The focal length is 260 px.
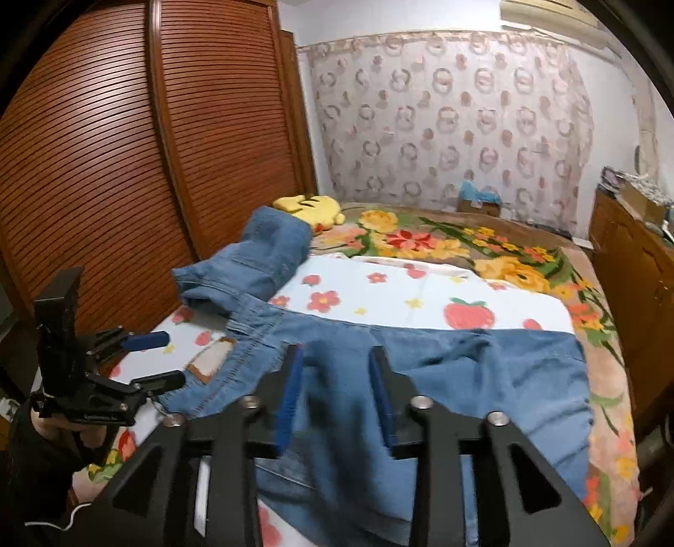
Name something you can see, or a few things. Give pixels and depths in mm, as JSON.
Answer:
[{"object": "folded-over denim", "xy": [464, 379], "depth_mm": 246}, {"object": "yellow plush toy", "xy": [310, 208], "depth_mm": 1210}, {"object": "brown louvred wardrobe", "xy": [127, 147], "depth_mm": 558}, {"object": "floral blanket", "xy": [442, 239], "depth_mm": 1087}]

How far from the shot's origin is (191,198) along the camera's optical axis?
83.5 centimetres

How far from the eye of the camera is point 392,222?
1.266 m

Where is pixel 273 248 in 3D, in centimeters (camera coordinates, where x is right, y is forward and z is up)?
(-10.9, 48.2, 7.1)

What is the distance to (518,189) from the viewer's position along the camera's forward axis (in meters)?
1.493

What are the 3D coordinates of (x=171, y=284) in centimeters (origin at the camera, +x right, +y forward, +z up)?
(-58.0, 84.0, 0.7)

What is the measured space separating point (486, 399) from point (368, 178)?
217.8 centimetres

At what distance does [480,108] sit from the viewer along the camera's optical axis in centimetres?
134.1

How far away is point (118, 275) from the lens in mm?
643

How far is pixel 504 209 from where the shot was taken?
159.5 cm

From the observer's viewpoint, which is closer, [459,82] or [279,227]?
[279,227]

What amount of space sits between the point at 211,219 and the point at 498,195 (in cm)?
186.8

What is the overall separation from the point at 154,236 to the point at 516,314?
38.75 inches

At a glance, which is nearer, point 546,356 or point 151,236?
point 546,356

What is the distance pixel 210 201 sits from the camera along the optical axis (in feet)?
3.005

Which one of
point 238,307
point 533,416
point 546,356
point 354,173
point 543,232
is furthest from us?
point 354,173

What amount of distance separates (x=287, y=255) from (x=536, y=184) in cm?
191.8

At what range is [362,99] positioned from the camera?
1730 mm
